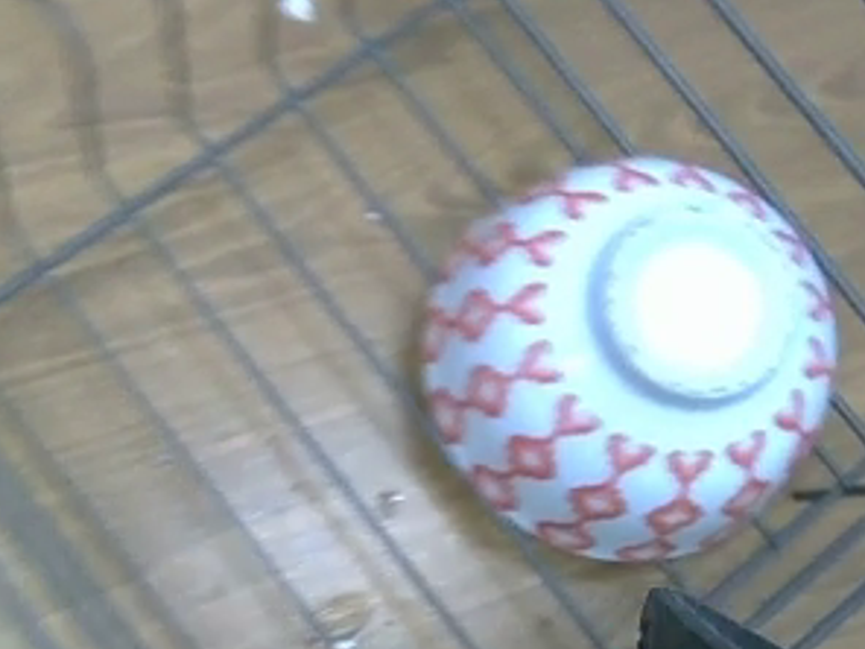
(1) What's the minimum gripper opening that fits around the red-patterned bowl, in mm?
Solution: 109 mm
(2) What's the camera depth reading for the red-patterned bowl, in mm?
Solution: 279 mm
